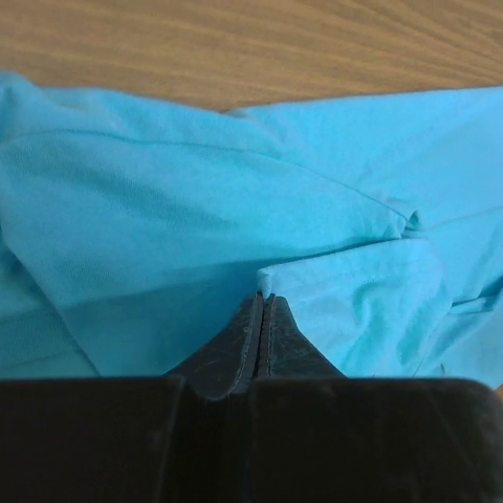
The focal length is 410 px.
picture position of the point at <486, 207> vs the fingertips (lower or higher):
higher
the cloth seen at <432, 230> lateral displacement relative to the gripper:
0.105 m to the right
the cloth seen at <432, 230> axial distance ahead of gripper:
0.101 m
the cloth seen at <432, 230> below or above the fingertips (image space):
above
